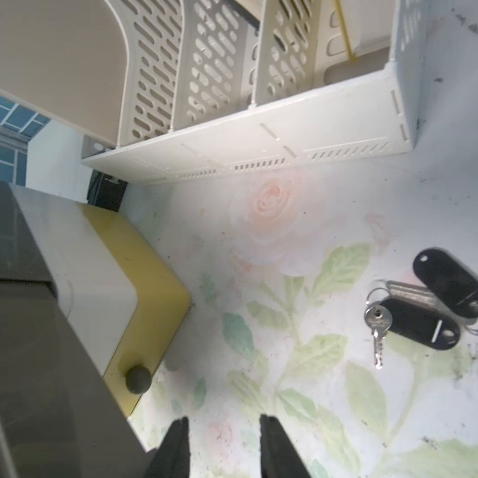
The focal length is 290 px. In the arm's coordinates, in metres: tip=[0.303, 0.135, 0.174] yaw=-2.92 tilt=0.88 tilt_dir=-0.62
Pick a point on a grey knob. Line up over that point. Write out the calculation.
Grey knob: at (137, 377)
Going straight down, the gripper lands at: (354, 364)
Gap right in the image ≈ -0.210 m
Gap up in the image ≈ -0.031 m
Image right, in the arm's axes = (cos(yaw), sin(yaw)) = (cos(-2.92), sin(-2.92)) = (-0.976, -0.220)
Image up, in the arm's axes = (-sin(yaw), cos(yaw)) = (0.220, -0.976)
Move = gap right × image right + gap up × image up = -0.210 × (-0.976, -0.220) + (-0.031) × (0.220, -0.976) = (0.198, 0.076) m
Goal = tip + move = (0.303, 0.135) + (0.198, 0.076) = (0.501, 0.211) m
Distance to move = √(0.198² + 0.076²) = 0.212 m
Lined up already (within 0.02 m)? 0.212 ≥ 0.02, so no
